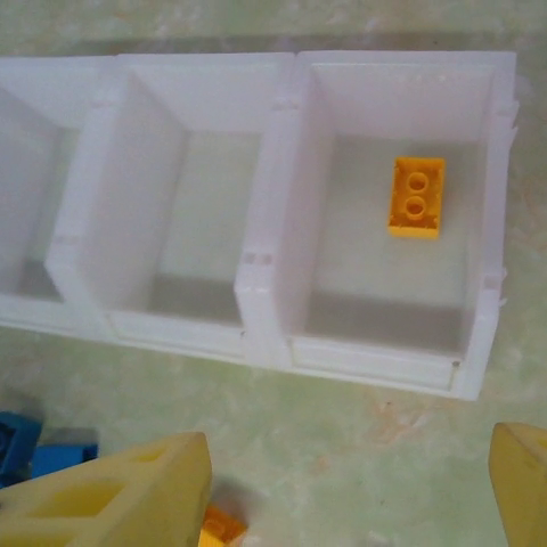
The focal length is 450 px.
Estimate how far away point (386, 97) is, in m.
0.27
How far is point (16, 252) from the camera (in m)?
0.35
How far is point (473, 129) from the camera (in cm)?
28.6
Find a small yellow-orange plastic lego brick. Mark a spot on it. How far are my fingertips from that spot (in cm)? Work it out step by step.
Where the fingertips would meet: at (348, 448), depth ≈ 9.3 cm
Small yellow-orange plastic lego brick: at (414, 217), depth ≈ 27.7 cm
Ahead = object depth - fingertip depth = 27.7 - 9.3 = 18.4 cm
Right of the fingertips ≈ 4.4 cm
Down from the fingertips ≈ -7.2 cm
Straight-line distance = sqrt(ahead^2 + right^2 + down^2) = sqrt(18.4^2 + 4.4^2 + (-7.2)^2) = 20.2 cm
